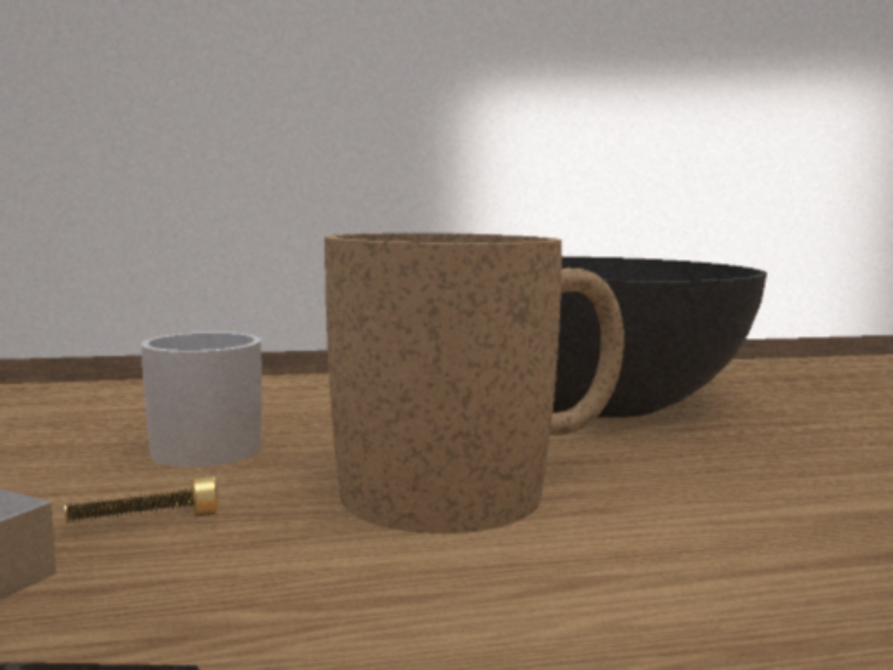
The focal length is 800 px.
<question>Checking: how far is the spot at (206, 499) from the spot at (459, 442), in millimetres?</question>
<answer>101</answer>
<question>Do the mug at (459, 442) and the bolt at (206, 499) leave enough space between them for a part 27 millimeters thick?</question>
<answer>Yes</answer>
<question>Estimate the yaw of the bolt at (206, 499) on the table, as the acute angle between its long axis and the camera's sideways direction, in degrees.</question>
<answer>23</answer>
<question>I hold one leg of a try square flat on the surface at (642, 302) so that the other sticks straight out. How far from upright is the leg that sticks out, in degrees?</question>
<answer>84</answer>
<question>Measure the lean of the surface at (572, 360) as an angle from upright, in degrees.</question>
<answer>28</answer>
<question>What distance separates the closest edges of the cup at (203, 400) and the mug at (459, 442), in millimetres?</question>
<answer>55</answer>
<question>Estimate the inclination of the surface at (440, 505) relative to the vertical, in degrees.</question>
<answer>6</answer>
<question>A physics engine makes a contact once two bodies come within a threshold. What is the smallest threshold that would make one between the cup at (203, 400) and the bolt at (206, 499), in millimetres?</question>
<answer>51</answer>
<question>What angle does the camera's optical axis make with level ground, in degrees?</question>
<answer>9</answer>
